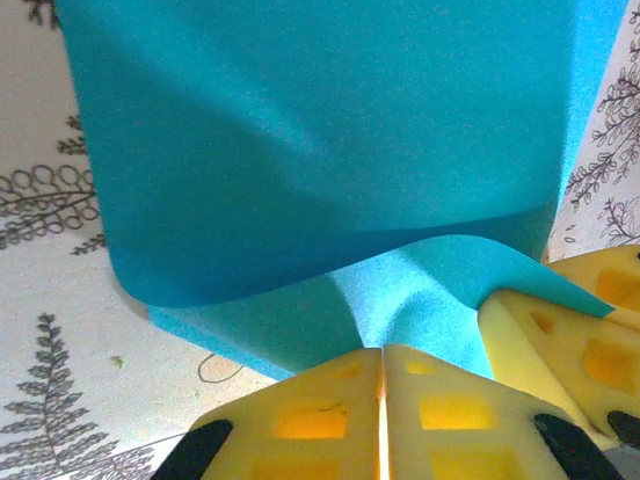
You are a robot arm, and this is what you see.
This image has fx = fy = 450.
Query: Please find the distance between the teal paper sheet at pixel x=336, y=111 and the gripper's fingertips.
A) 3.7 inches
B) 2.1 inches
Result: B)
